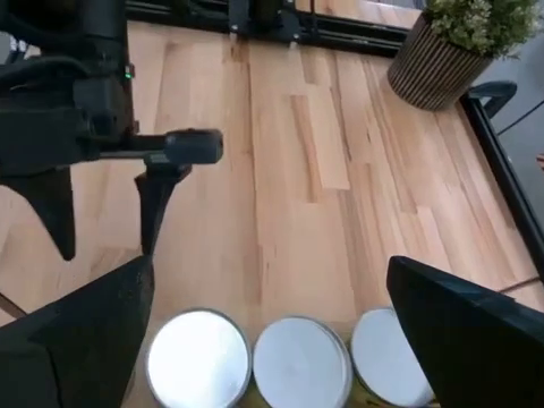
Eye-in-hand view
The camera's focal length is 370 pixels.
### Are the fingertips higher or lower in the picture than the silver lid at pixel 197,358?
Higher

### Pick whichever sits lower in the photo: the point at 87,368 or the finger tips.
The point at 87,368

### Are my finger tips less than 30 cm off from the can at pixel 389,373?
Yes

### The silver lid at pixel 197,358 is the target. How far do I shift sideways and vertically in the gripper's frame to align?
3.9 cm left / 11.9 cm down

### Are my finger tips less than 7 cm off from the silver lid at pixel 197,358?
No

